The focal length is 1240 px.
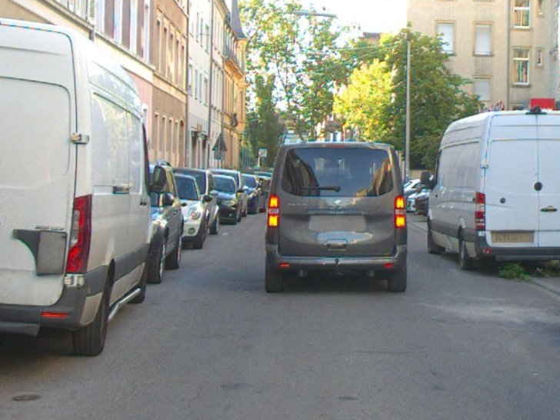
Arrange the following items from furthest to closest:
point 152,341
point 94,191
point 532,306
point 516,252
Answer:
point 516,252 > point 532,306 > point 152,341 > point 94,191

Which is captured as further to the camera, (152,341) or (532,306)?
(532,306)

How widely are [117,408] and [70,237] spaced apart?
1487mm

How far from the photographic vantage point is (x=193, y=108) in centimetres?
6139

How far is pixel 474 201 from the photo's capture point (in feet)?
65.1

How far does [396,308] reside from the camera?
14.1 meters

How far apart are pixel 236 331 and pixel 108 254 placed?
203 centimetres

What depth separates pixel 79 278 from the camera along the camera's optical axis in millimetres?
9451

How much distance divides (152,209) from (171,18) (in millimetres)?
35894

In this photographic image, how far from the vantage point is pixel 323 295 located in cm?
1549

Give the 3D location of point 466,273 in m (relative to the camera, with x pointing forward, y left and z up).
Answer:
(19.53, -2.95, -0.96)

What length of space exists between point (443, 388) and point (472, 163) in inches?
454

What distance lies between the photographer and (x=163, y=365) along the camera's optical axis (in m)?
10.3

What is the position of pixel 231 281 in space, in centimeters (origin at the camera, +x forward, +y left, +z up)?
(1779, 69, -98)

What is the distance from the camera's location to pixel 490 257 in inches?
815

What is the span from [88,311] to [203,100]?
56.7 meters

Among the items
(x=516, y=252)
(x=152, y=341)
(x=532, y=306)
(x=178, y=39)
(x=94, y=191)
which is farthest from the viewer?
(x=178, y=39)

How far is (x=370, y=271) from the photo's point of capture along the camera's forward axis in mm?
15334

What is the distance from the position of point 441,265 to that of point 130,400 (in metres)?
13.2

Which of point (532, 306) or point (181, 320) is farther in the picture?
point (532, 306)

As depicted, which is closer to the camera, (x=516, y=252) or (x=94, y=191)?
(x=94, y=191)

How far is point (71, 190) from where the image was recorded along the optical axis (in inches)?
370

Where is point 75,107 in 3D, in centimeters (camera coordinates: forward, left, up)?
(950, 155, 74)
